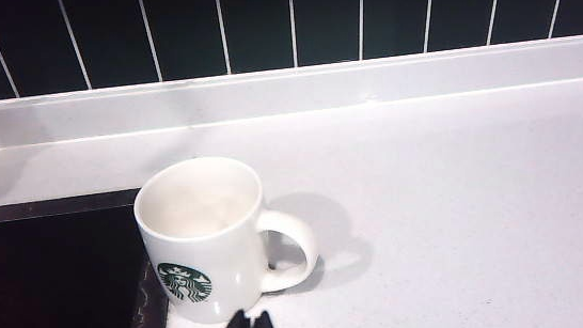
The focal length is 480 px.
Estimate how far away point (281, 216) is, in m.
0.33
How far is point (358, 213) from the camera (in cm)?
43.8
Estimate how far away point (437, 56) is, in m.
0.57
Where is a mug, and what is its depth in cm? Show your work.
Pixel: (203, 218)
Edges: (185, 160), (258, 299)
Size in the image = √((258 − 185)² + (299 − 160)²) = 157 px
Physical size ≈ 11.5 cm
Distance = focal length × physical size / size in the image = 480 × 11.5 / 157 = 35.2 cm
